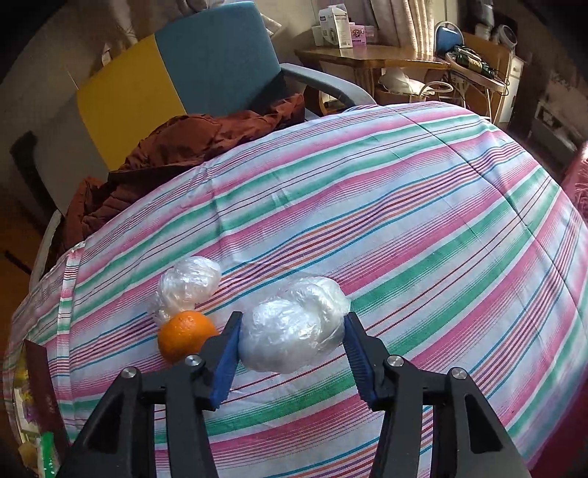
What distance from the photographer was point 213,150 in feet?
1.086

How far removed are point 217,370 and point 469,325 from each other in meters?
0.182

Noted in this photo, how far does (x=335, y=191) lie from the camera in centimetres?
22.9

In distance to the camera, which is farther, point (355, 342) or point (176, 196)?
point (176, 196)

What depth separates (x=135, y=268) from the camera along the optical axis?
0.232 m

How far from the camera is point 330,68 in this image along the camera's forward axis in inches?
26.59

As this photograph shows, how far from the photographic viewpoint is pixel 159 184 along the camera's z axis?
0.355m

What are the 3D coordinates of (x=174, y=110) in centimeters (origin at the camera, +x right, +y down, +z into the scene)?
(-41.4, -51.5, 58.9)

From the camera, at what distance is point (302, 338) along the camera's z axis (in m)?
0.098

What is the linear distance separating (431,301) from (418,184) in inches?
5.30

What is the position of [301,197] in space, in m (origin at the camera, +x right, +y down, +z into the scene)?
(0.009, -0.064, 0.235)

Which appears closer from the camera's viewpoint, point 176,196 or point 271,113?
point 176,196

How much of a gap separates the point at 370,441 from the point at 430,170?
28.4 cm

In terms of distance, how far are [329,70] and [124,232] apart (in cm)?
95.1

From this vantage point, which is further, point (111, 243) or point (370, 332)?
point (111, 243)

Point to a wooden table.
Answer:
[368,55]

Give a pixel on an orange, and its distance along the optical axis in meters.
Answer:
(186, 333), 0.138 meters

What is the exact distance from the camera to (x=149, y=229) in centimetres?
26.2

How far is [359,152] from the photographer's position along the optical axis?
0.258m

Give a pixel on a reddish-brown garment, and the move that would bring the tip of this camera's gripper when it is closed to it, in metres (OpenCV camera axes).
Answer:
(165, 154), offset (-0.253, -0.241, 0.236)
